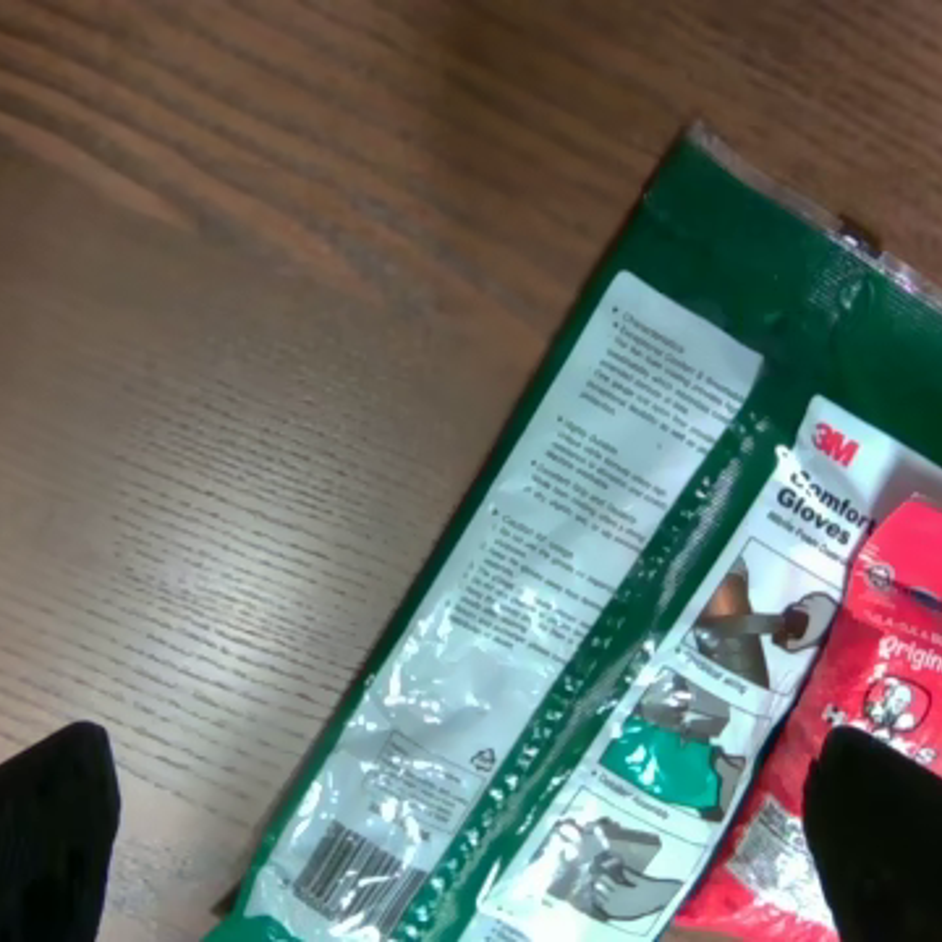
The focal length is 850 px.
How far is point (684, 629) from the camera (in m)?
0.259
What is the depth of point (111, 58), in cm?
23.5
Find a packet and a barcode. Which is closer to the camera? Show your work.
Packet: at (773, 391), depth ≈ 25.1 cm
Barcode: at (354, 885), depth ≈ 27.9 cm
Depths: 25.1 < 27.9
Closer: packet
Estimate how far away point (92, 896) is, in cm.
9.2
